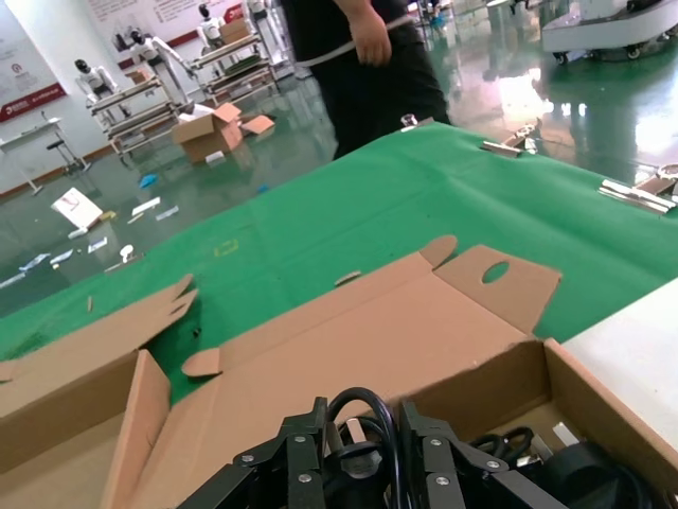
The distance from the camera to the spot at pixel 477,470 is 117 mm.
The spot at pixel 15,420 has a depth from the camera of 396 mm.
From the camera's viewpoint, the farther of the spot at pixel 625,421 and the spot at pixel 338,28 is the spot at pixel 338,28.
